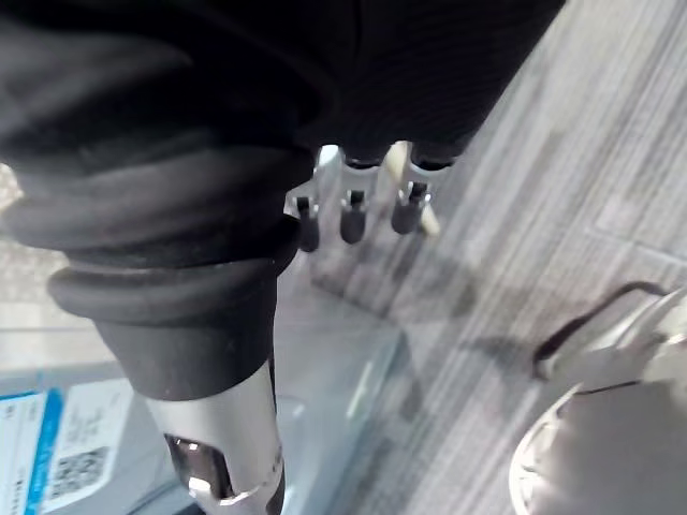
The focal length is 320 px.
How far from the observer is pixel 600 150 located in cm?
49.7

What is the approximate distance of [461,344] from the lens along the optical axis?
563mm

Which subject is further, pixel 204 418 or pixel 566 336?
pixel 566 336

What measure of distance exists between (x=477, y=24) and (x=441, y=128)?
0.102 ft

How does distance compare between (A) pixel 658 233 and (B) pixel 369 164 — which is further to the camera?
(A) pixel 658 233

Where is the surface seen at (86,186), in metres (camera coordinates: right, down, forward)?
(-0.033, -0.011, 0.043)

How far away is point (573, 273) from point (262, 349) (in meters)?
0.580

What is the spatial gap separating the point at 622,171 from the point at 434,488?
59.6 centimetres

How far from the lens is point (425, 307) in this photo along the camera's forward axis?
1.938ft

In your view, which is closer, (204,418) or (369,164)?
(204,418)

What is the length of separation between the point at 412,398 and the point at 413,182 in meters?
0.530

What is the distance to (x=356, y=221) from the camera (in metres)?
0.188

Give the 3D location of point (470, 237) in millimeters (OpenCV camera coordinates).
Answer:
(235, -58, 566)

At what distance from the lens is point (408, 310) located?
60.3 centimetres

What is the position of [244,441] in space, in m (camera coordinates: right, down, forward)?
(-0.021, 0.039, 0.074)

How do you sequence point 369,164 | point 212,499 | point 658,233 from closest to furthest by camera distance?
1. point 212,499
2. point 369,164
3. point 658,233

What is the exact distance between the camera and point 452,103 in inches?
2.80

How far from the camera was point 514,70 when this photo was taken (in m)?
0.068

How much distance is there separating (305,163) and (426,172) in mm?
91

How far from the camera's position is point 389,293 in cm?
62.0

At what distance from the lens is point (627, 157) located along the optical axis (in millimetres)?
483

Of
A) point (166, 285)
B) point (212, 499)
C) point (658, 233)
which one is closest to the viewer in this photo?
point (166, 285)

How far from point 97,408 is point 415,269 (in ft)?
1.688
